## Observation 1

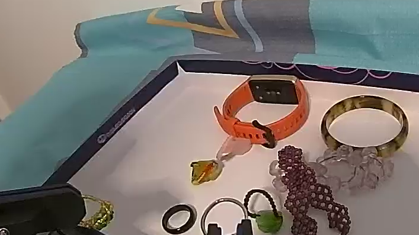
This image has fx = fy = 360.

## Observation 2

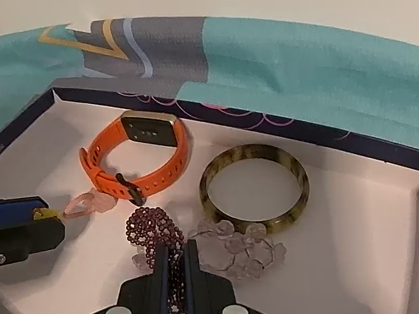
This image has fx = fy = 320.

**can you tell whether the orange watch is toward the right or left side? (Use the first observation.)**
Right.

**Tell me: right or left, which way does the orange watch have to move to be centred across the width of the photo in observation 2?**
Right.

